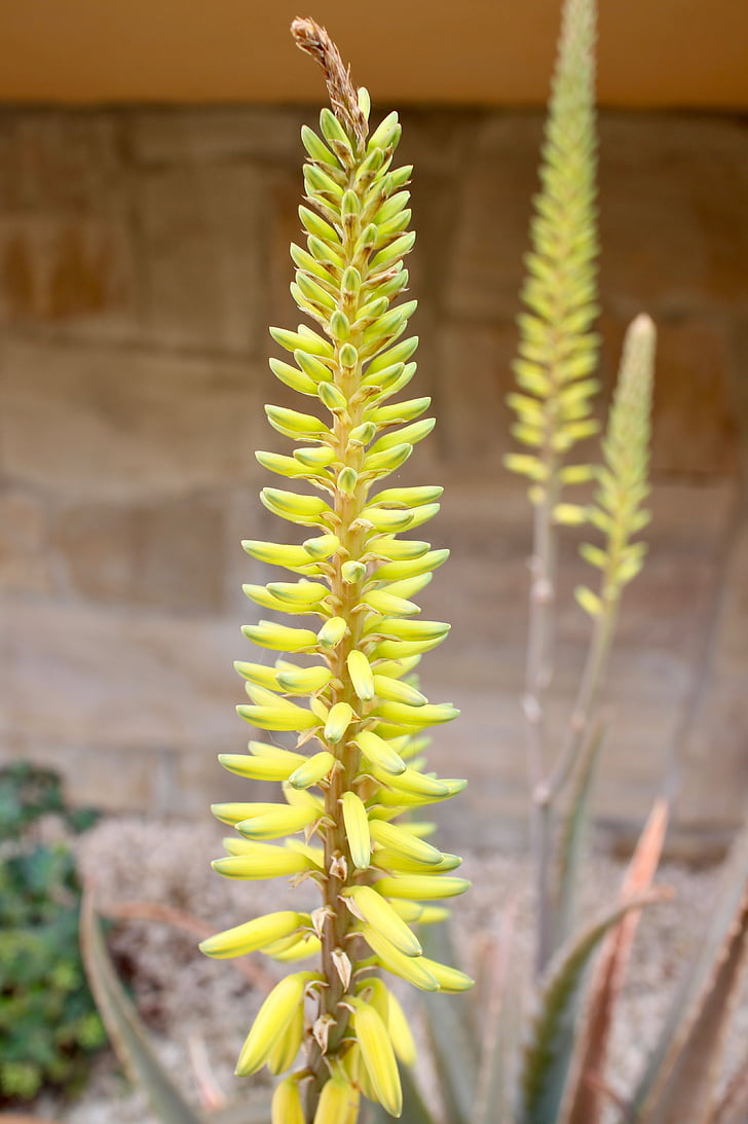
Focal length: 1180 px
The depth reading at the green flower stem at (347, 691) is 28 cm.
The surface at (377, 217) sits 26 cm from the camera.
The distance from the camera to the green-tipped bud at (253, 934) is 29 cm.
